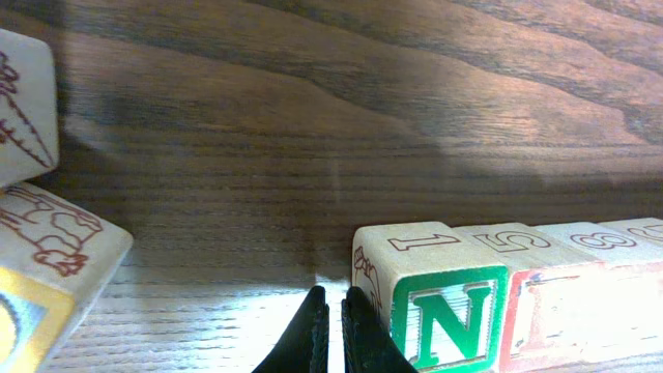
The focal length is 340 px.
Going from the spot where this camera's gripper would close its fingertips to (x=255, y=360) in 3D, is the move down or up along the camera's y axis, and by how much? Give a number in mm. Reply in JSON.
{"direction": "down", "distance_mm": 21}

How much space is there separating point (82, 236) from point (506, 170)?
11.9 cm

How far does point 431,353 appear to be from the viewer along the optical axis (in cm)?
8.0

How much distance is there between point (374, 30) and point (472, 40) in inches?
1.18

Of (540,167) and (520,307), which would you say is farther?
(540,167)

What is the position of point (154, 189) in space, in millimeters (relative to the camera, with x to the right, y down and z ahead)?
(-46, 1, 86)

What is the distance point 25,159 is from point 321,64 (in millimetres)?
68

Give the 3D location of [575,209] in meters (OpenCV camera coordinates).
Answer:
(0.087, 0.008, 0.120)

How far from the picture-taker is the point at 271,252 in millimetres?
98

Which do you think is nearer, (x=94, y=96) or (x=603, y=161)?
(x=94, y=96)

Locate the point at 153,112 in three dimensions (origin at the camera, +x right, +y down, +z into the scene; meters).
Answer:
(-0.044, -0.018, 0.082)

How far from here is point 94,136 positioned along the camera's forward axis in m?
0.081

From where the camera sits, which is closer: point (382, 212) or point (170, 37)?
point (170, 37)

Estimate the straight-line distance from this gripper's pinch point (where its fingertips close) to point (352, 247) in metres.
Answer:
0.018

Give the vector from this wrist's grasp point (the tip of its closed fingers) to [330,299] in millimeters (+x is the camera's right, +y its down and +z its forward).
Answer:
(0, 2, 11)

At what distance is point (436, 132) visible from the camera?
0.100 m

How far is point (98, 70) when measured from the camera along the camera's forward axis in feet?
0.255

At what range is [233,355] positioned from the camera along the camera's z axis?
0.337 ft

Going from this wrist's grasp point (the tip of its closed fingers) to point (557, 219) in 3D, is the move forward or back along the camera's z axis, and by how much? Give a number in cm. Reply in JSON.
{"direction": "forward", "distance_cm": 2.4}

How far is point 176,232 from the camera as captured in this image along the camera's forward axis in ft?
0.296

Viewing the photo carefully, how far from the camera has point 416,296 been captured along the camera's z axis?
0.251ft

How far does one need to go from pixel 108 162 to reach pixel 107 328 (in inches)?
1.85

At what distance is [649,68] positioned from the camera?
112 mm
